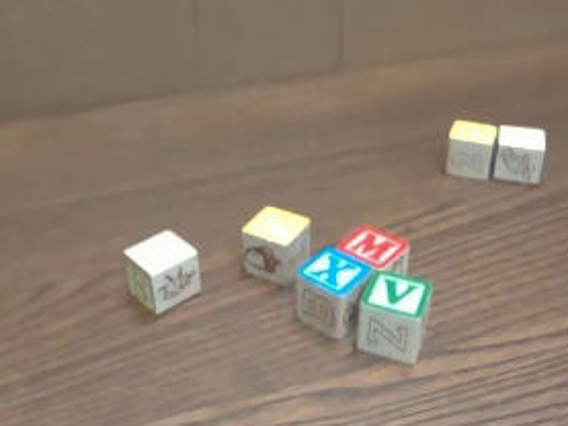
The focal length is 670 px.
Operator: Quick check: the whitish block at pixel <163, 257> wider than 1.7 cm? Reply YES or NO.
Robot: YES
Operator: Depth estimate for the whitish block at pixel <163, 257>, please.
Robot: 36.2 cm
